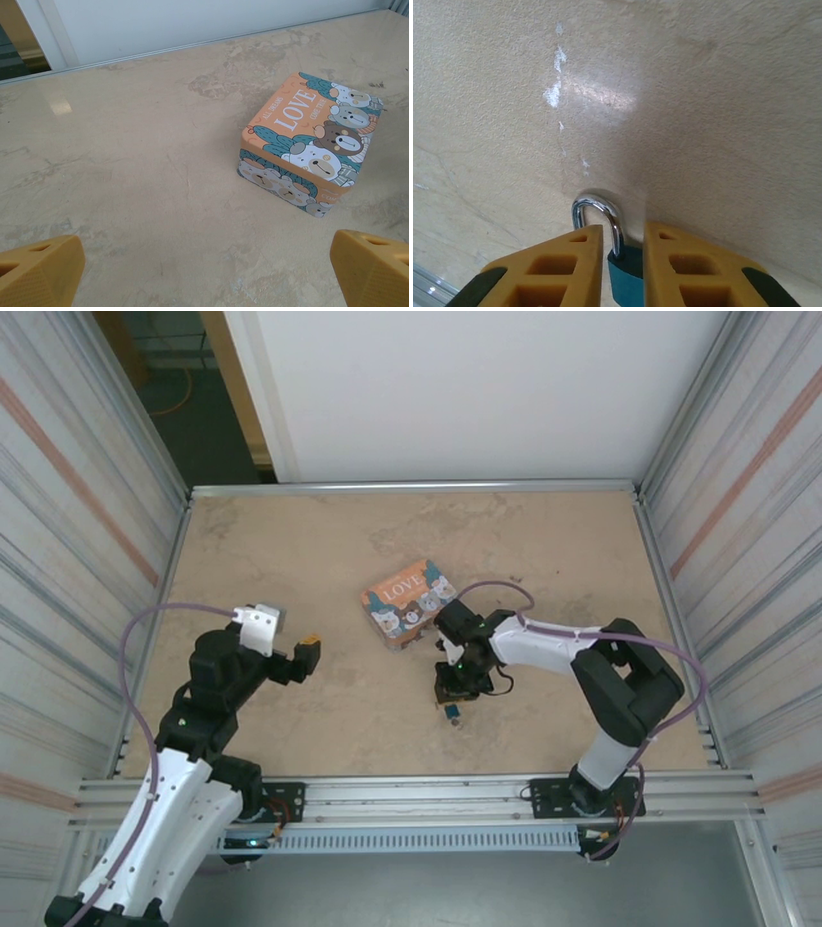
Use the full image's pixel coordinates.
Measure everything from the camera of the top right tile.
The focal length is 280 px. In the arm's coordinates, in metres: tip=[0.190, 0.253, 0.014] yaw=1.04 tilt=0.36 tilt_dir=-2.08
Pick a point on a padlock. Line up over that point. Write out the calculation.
Padlock: at (627, 279)
Going straight down, the gripper lands at: (630, 224)
Offset right in the image: about 0.003 m
Offset up in the image: about -0.017 m
Image right, in the arm's axes = (cos(yaw), sin(yaw)) = (cos(1.04), sin(1.04)) = (0.506, 0.862)
Image up, in the arm's axes = (-sin(yaw), cos(yaw)) = (-0.862, 0.506)
Move = offset right * image right + offset up * image up = 0.003 * (0.506, 0.862) + (-0.017) * (-0.862, 0.506) = (0.016, -0.006) m
New position = tip + move = (0.190, 0.253) + (0.016, -0.006) = (0.206, 0.247) m
Length of the move = sqrt(0.016^2 + (-0.006)^2) = 0.017 m
Lined up before moving (within 0.02 m)? 0.017 < 0.02, so yes
